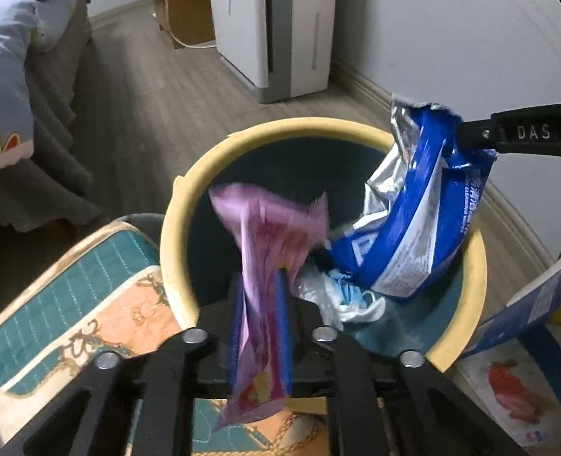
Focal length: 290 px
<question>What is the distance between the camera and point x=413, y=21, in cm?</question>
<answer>48.0cm</answer>
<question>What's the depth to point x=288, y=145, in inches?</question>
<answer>11.1in</answer>
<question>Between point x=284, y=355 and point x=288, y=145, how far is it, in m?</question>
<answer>0.239m</answer>
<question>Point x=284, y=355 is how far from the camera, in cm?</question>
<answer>7.4cm</answer>
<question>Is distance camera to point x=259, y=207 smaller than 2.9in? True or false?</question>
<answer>false</answer>
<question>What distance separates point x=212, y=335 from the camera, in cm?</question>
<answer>8.0cm</answer>
